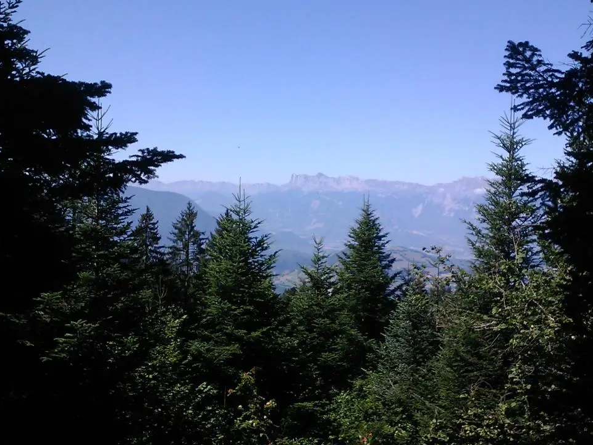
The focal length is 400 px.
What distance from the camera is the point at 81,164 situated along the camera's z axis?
673cm

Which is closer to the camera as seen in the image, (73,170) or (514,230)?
(73,170)

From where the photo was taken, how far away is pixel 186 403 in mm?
13000

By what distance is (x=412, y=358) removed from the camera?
763 inches

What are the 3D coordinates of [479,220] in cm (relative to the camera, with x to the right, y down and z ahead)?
(720, -6, 1523)

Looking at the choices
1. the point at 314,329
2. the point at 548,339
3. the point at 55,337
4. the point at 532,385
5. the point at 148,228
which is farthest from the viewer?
the point at 148,228

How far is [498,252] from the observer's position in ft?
48.4

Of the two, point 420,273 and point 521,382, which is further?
point 420,273

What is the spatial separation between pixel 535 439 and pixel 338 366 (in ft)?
61.5

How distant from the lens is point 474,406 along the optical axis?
1187cm

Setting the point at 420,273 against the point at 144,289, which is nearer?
the point at 420,273

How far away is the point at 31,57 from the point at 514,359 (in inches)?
575

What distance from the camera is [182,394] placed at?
13573 mm

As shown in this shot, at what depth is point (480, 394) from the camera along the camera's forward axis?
13.3 m

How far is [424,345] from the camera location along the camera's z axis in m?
19.4

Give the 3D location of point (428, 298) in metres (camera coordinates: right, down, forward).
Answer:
(6.24, 3.58, 18.37)

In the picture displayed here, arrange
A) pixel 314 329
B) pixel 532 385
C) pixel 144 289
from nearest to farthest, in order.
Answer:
pixel 532 385, pixel 144 289, pixel 314 329

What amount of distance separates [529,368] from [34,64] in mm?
13872

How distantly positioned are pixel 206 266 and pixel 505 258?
16328 millimetres

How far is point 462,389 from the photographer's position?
1383cm

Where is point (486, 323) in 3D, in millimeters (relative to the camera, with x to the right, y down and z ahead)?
(5274, 2800, 10742)

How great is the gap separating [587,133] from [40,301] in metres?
13.0

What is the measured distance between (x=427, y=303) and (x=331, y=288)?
10833 millimetres
